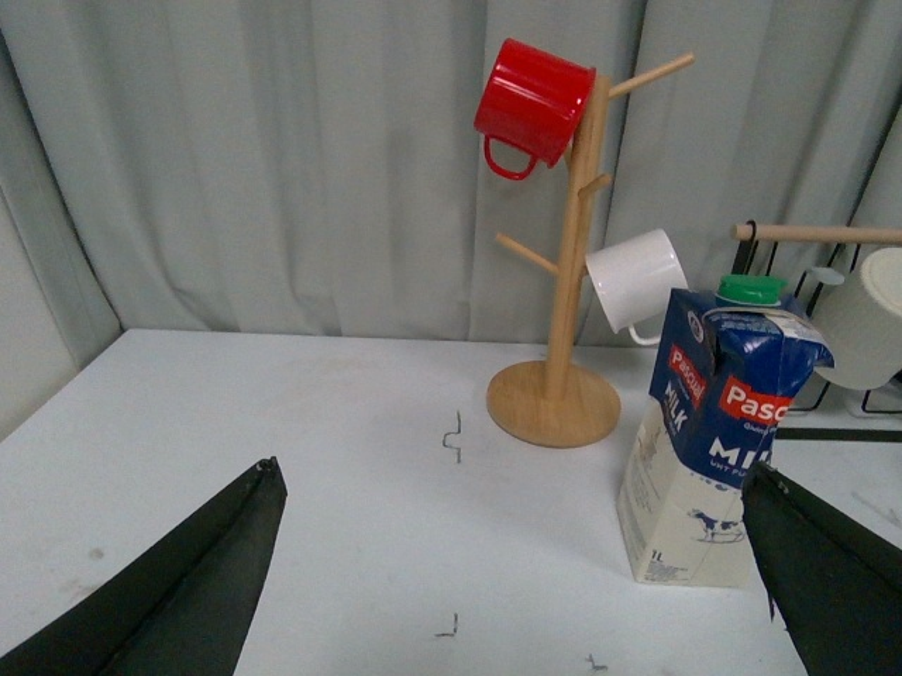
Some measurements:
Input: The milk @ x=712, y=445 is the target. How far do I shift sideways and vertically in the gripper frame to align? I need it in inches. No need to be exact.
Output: Move 5 inches to the right and 5 inches down.
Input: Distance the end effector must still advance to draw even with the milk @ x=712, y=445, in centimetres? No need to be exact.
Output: 15 centimetres or so.
